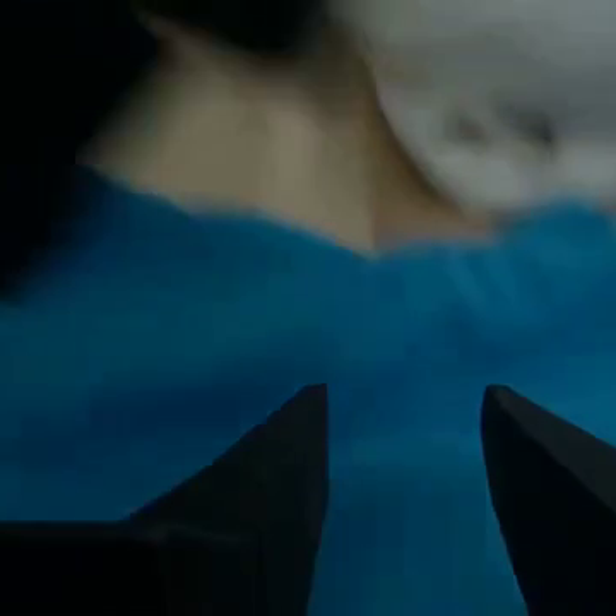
(1) Suppose you drive the end effector forward by 1in. Would you still come up short of the blue cloth at (x=401, y=343)?
Solution: Yep.
